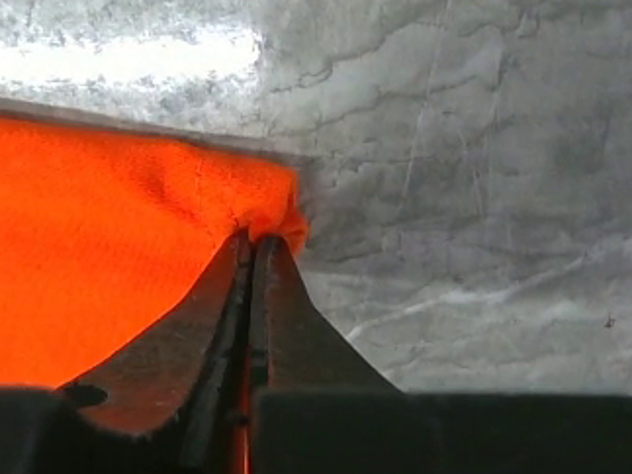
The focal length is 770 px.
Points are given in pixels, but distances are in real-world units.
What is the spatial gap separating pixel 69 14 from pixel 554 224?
95mm

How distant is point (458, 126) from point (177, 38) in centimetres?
5.1

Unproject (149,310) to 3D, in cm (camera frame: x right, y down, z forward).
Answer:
(-3.5, 1.5, 16.3)

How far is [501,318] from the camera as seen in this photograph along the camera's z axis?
6.12 inches

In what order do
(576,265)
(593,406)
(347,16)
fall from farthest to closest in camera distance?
(576,265), (347,16), (593,406)

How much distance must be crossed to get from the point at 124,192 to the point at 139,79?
2.3cm

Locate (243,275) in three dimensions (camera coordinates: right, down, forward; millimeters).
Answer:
(-11, 6, 122)

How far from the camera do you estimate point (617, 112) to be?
0.128m

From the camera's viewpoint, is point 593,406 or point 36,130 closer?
point 593,406

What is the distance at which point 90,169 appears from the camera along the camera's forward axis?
14.6 centimetres

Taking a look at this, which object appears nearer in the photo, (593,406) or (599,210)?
(593,406)

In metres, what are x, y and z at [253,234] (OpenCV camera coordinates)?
(-0.012, -0.001, 0.147)

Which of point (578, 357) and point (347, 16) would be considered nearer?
point (347, 16)

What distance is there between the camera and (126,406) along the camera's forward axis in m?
0.073

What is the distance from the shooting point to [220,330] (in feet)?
0.324

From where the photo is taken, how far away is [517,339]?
15.8 cm

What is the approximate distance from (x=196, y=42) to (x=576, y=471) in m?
0.112

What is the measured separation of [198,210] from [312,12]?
45 mm

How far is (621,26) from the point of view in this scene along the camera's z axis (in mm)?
120

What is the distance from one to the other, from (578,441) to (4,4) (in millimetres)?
129

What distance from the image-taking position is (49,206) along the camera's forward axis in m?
0.152

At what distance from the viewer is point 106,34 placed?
0.435ft

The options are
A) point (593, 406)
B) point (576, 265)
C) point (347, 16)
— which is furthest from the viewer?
point (576, 265)
